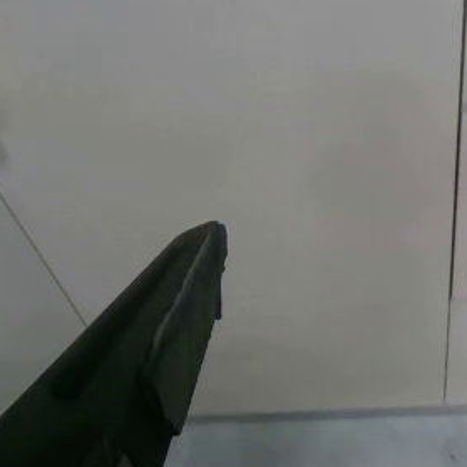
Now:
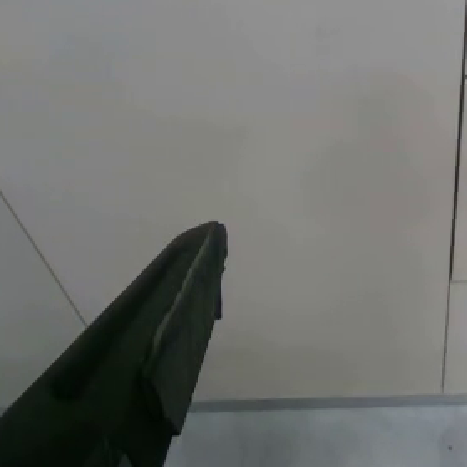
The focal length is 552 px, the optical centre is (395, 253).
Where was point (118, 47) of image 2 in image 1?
[130, 87]
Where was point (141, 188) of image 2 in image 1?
[152, 215]
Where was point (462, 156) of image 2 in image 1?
[461, 182]
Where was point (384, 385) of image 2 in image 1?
[387, 397]
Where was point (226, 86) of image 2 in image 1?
[234, 120]
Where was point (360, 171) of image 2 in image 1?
[363, 197]
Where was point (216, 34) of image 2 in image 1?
[224, 73]
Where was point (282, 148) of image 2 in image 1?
[287, 177]
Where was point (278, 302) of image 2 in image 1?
[284, 320]
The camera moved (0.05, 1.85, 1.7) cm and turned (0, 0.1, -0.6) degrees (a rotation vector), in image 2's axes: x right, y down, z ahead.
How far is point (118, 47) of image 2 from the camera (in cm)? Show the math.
In image 1: (130, 87)
Lens distortion: small
Without the rotation = (130, 87) rotated by (0, -0.1, 0.6) degrees = (131, 84)
Disparity in y = 84 - 47 = 37 px
Pixels from centre = 84 - 253 = -169 px
Depth = (focal length × move down - pixels from centre × move ahead) / disparity = (552 × 1.85 - (-169) × 1.7) / 37 = (1021.2 - (-287.3)) / 37 = 1308.5 / 37 = 35.4 cm
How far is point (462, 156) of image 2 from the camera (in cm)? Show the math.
In image 1: (461, 182)
Lens distortion: small
Without the rotation = (461, 182) rotated by (0, -0.1, 0.6) degrees = (461, 183)
Disparity in y = 183 - 156 = 27 px
Pixels from centre = 183 - 253 = -70 px
Depth = (focal length × move down - pixels from centre × move ahead) / disparity = (552 × 1.85 - (-70) × 1.7) / 27 = (1021.2 - (-119)) / 27 = 1140.2 / 27 = 42.2 cm
